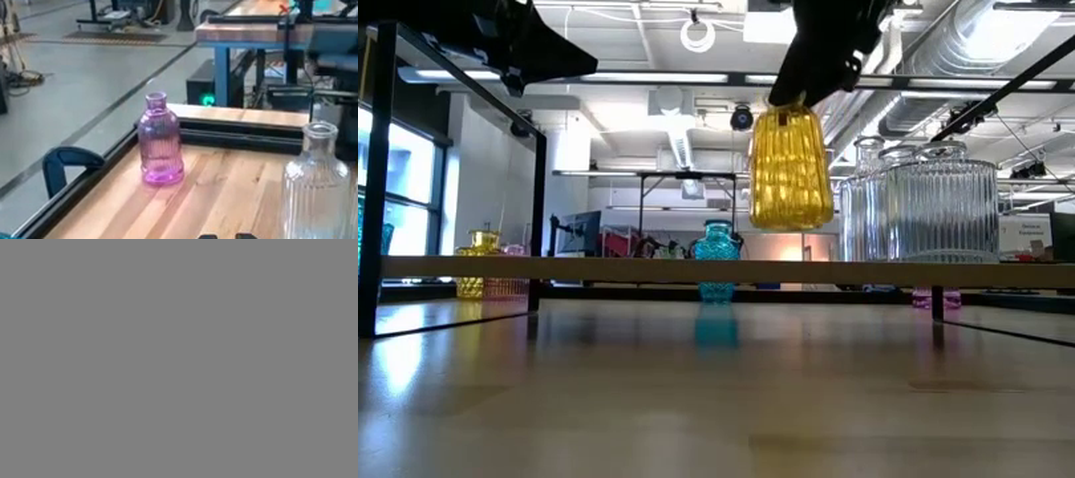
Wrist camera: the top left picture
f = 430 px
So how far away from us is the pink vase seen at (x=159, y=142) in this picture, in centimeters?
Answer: 61.8
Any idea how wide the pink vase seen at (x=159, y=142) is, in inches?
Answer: 2.4
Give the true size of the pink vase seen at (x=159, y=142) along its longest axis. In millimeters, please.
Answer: 137
